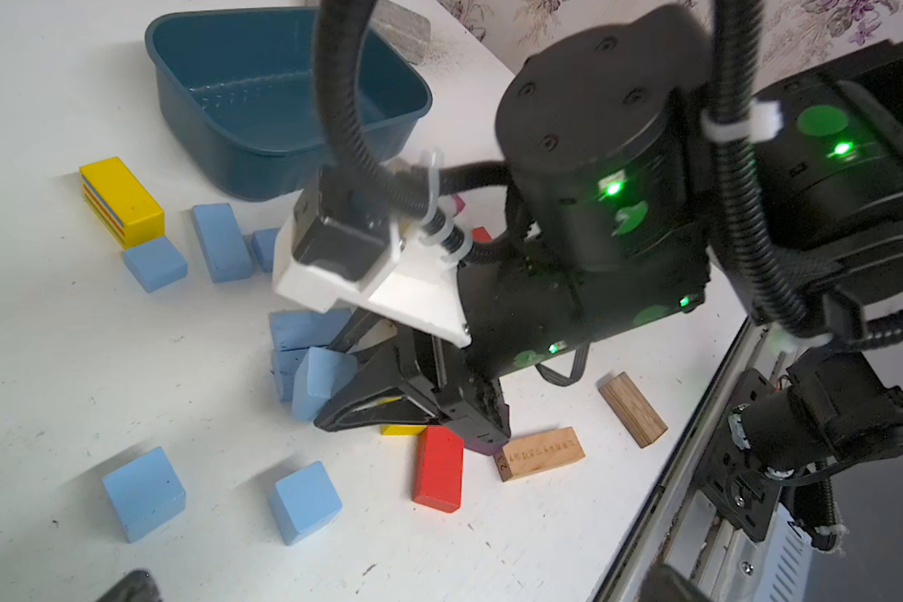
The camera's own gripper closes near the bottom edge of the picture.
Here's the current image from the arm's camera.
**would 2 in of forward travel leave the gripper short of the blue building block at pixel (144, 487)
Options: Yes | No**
Yes

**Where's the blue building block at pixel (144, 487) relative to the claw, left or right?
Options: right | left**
left

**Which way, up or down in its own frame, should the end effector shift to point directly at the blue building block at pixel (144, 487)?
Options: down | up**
down

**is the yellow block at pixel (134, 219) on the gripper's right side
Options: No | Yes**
No

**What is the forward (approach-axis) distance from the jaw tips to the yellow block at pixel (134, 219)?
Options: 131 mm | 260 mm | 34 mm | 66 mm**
260 mm

